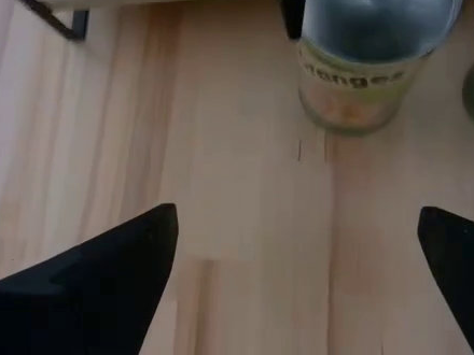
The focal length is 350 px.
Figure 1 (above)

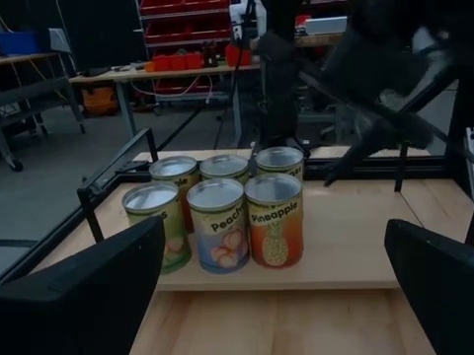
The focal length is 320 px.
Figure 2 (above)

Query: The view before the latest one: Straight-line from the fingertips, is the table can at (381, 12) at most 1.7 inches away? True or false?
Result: false
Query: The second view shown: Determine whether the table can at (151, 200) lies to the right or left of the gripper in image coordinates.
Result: left
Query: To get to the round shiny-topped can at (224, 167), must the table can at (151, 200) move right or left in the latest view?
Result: right
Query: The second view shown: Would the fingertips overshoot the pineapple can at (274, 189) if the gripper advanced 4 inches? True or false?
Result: false
